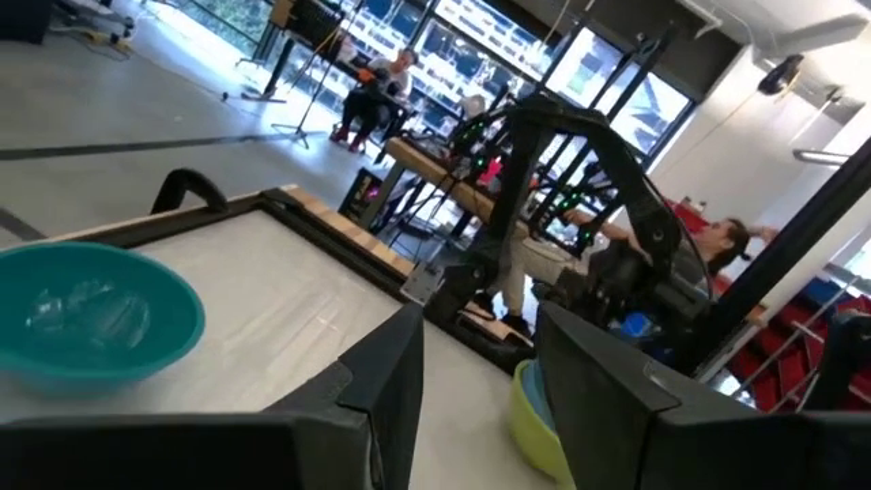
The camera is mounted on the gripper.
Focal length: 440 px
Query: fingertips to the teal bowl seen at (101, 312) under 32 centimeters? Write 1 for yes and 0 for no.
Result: 0
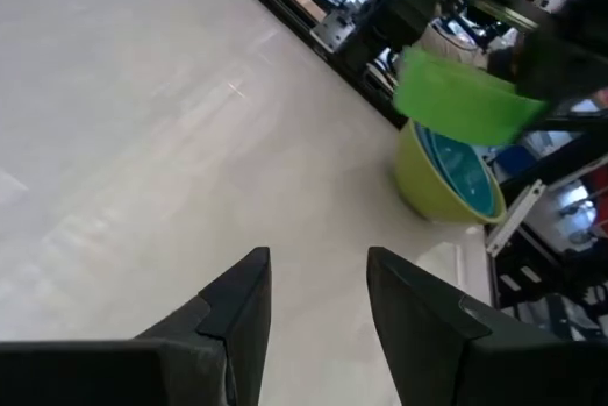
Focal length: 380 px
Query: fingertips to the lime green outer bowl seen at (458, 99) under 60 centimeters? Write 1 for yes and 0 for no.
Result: 1
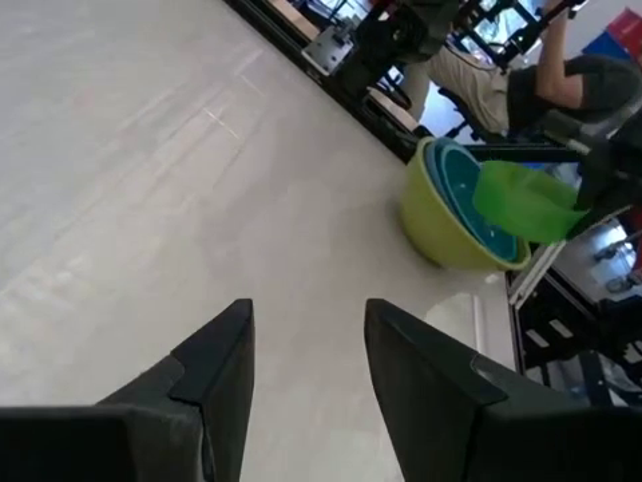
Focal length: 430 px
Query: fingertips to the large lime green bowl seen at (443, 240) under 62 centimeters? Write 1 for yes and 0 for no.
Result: 1
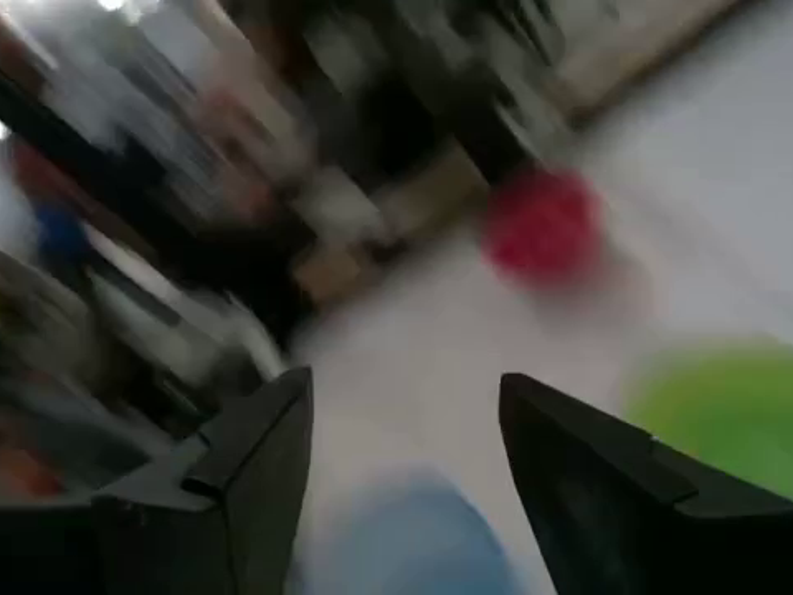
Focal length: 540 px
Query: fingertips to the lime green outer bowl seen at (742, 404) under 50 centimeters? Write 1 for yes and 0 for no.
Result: 1
